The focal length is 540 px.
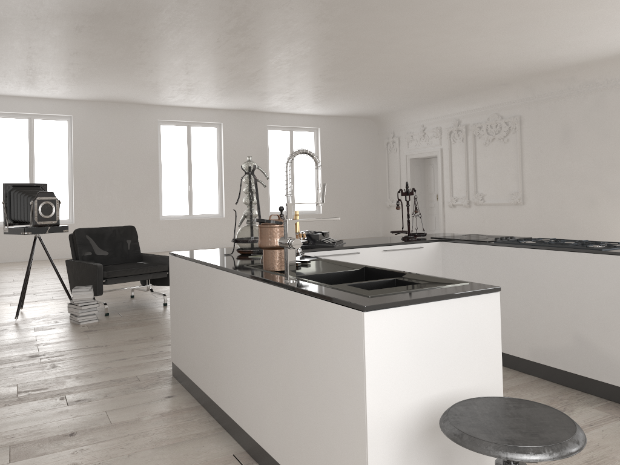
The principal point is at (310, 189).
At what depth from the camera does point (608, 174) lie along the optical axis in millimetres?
10788

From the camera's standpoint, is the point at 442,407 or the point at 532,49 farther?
the point at 532,49

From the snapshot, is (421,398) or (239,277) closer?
(421,398)

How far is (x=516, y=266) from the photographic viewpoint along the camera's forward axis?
374 cm

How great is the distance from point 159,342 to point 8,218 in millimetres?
2765

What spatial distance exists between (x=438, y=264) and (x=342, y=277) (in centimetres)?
192

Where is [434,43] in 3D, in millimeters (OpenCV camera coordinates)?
(2098, -2458, 9025)

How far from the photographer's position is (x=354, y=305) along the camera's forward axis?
5.85 feet

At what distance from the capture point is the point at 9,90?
11753 mm

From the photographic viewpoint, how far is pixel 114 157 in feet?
44.1

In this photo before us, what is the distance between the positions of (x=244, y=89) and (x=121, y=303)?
671 centimetres

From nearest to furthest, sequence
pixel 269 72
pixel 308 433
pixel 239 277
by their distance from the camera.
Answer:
pixel 308 433
pixel 239 277
pixel 269 72

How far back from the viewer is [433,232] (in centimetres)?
1612

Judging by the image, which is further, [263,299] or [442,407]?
[263,299]

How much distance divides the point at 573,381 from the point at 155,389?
2700mm

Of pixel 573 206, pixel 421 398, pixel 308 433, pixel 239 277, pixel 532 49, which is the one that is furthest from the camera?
pixel 573 206

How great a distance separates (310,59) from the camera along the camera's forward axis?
9.79m

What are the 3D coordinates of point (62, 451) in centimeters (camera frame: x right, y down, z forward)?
(-125, 132, 270)

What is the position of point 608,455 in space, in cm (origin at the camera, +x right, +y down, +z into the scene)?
(140, 125, 252)

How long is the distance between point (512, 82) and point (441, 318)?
37.8 feet

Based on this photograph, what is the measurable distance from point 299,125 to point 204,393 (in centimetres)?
1322

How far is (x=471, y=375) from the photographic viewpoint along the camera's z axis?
1.96 meters

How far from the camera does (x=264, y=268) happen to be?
8.78 ft
